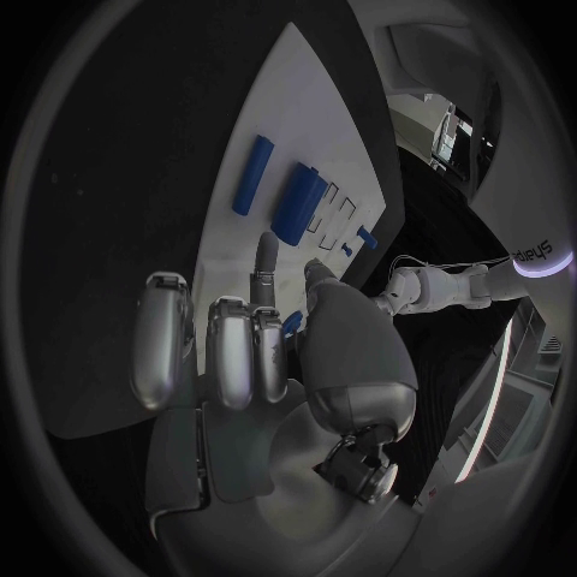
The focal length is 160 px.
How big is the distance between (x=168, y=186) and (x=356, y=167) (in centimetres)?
22.4

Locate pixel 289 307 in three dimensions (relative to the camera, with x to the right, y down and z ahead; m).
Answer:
(0.009, 0.029, 0.300)

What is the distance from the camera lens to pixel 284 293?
25.3cm

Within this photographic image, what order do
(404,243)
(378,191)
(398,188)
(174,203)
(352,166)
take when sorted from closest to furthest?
(174,203) < (352,166) < (378,191) < (398,188) < (404,243)

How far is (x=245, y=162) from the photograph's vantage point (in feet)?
0.36

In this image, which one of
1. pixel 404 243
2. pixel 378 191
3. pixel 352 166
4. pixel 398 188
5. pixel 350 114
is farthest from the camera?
pixel 404 243

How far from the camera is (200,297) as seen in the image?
0.15 metres

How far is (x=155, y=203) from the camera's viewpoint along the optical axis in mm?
86

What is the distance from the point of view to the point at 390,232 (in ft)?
1.73

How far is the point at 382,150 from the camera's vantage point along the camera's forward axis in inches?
8.21

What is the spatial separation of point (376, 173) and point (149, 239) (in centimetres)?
33.3

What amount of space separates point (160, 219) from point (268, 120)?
0.327ft

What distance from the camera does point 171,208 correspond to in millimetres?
96

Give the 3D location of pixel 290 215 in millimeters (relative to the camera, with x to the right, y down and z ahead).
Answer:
(6, -53, 144)

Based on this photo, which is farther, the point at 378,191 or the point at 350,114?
the point at 378,191

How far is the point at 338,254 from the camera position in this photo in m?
0.32

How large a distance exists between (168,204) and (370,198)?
32.0 cm

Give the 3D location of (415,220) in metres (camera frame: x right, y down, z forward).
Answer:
(1.083, -0.446, 1.038)

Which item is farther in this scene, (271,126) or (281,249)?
(281,249)

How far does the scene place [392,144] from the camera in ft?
0.70

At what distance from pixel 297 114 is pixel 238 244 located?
0.11 meters

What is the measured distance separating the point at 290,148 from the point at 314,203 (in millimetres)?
46

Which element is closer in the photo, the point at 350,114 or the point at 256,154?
the point at 256,154
